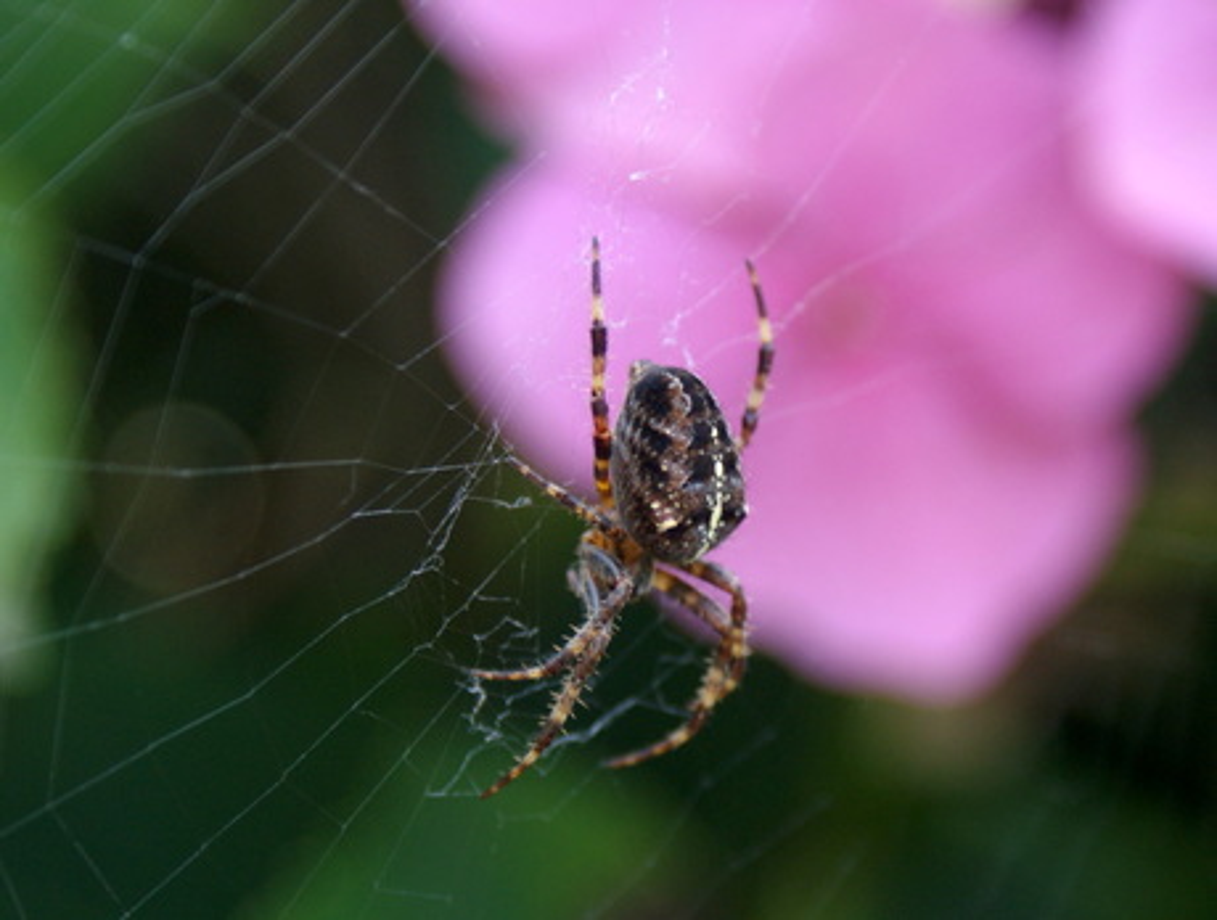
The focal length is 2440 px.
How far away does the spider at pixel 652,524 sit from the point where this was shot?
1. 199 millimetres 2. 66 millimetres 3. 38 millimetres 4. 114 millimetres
4
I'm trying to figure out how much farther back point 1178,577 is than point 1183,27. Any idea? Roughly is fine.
21 millimetres
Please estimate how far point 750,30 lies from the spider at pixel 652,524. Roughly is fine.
24 millimetres
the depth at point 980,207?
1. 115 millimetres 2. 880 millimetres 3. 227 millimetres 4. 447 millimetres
1
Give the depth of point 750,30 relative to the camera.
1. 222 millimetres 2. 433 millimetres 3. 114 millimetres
3
